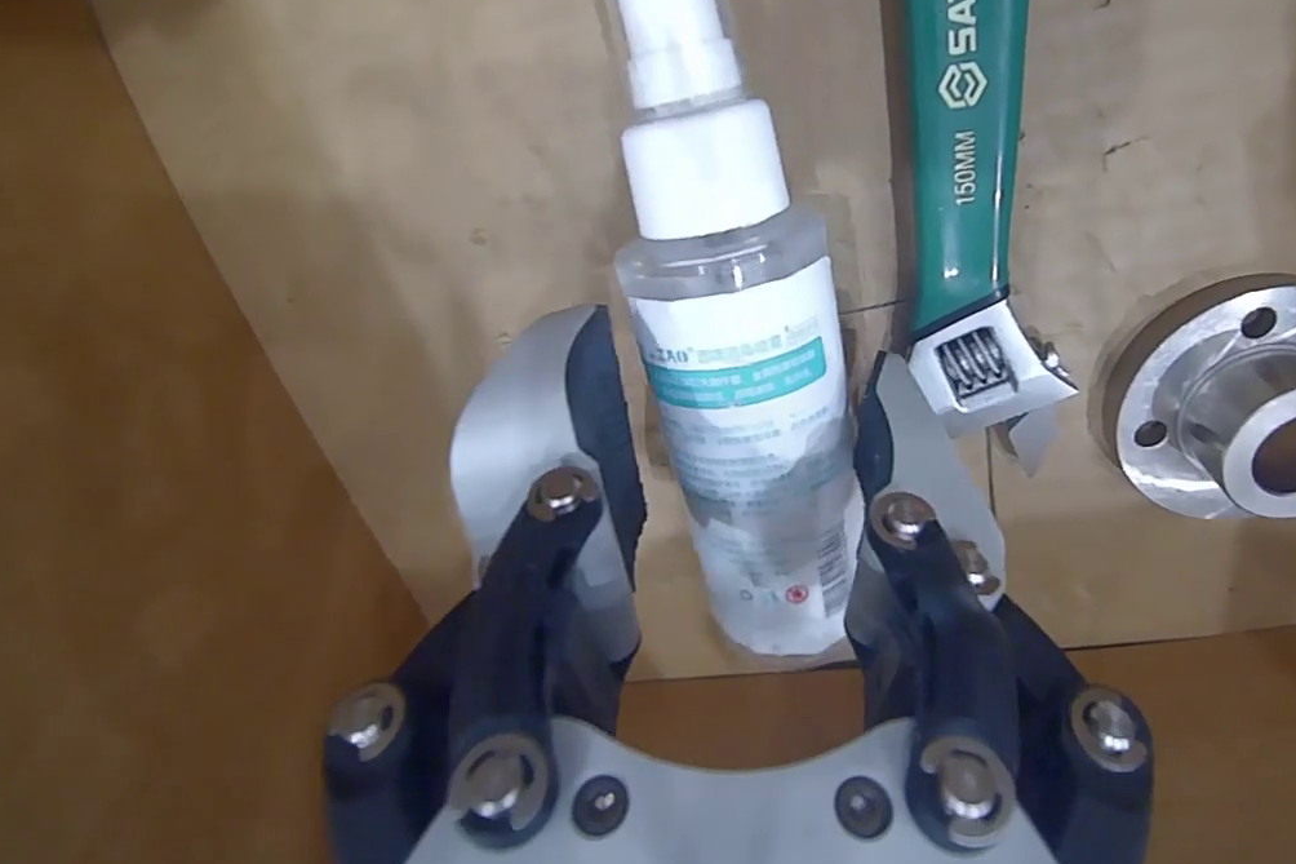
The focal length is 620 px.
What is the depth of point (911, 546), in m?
0.09
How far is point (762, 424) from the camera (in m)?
0.11
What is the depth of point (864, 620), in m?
0.09
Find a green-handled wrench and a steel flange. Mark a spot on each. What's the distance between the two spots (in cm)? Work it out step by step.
Green-handled wrench: pixel (968, 67), depth ≈ 10.0 cm
Steel flange: pixel (1248, 415), depth ≈ 10.9 cm
Gap across the image ≈ 8.0 cm
Depth gap = 10.9 - 10.0 = 0.9 cm
Total distance = √(gap across the image² + depth gap²) = √(8.0² + 0.9²) = 8.1 cm
